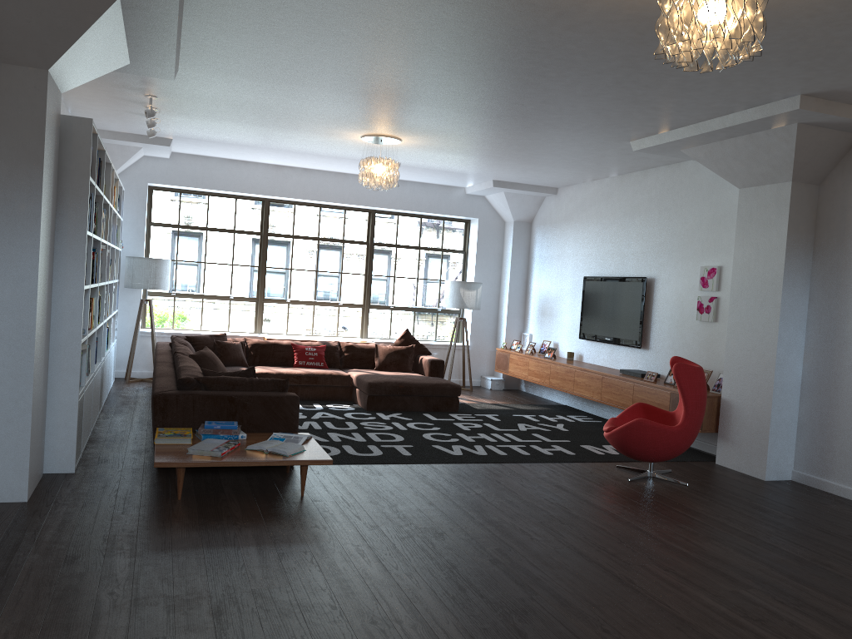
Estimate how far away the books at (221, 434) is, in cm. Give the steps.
Endpoints: (196, 434), (246, 434)
Physical size ≈ 35.5 cm
Size in the image = 246 − 196 = 50 px
Focal length ≈ 740 px
Distance = focal length × physical size ÷ size in the image = 740 × 35.5 ÷ 50 = 525.4 cm
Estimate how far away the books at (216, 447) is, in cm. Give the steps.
Endpoints: (187, 452), (239, 442)
Physical size ≈ 35.2 cm
Size in the image = √((239 − 187)² + (452 − 442)²) = 53 px
Distance = focal length × physical size ÷ size in the image = 740 × 35.2 ÷ 53 = 491.5 cm
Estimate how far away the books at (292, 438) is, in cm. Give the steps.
Endpoints: (269, 437), (309, 439)
Physical size ≈ 29.5 cm
Size in the image = √((309 − 269)² + (439 − 437)²) = 40 px
Distance = focal length × physical size ÷ size in the image = 740 × 29.5 ÷ 40 = 545.8 cm
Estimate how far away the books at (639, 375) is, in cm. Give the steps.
Endpoints: (620, 369), (658, 377)
Physical size ≈ 43.6 cm
Size in the image = √((658 − 620)² + (377 − 369)²) = 39 px
Distance = focal length × physical size ÷ size in the image = 740 × 43.6 ÷ 39 = 827.3 cm
